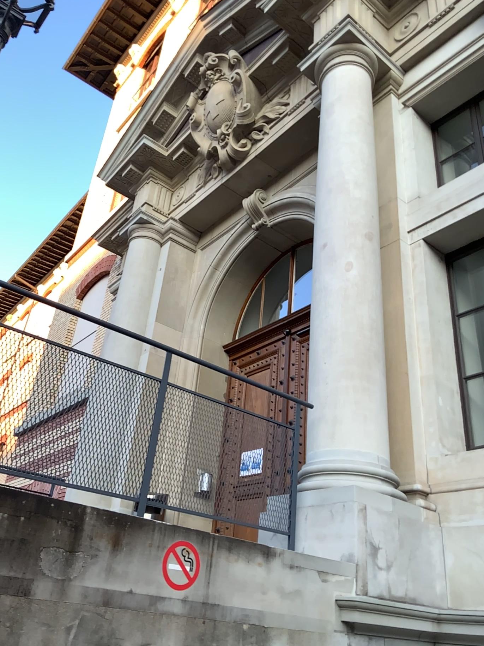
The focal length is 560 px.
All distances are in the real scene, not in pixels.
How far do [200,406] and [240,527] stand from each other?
2.42ft

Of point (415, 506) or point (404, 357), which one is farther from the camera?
point (404, 357)

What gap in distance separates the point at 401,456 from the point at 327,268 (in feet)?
5.14

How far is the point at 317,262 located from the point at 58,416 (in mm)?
2604

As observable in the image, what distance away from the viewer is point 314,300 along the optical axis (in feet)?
14.7

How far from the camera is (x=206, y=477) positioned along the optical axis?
10.7 ft

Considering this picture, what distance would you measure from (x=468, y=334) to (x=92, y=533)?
11.8 feet

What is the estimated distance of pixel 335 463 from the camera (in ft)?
12.4

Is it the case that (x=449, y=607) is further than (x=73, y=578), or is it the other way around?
(x=449, y=607)

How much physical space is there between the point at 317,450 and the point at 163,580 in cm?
169

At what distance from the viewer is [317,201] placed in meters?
4.92

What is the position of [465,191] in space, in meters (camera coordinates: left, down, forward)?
(-1.80, -1.06, 4.48)

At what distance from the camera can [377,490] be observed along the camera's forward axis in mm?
3599

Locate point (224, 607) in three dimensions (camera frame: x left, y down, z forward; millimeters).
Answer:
(78, 1288, 2566)

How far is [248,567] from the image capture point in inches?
107

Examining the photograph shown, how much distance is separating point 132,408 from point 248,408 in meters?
0.85

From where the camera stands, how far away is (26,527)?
2.13 metres

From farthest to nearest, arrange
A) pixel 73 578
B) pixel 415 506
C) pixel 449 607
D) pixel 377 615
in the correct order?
pixel 415 506, pixel 449 607, pixel 377 615, pixel 73 578

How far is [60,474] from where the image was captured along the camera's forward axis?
2690 mm

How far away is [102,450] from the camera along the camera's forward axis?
2872 mm

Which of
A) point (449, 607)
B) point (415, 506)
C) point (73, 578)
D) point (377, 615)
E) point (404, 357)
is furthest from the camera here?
point (404, 357)

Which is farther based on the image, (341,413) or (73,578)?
(341,413)

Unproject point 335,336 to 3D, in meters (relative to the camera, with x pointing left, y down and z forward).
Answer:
(-0.71, 0.11, 4.24)
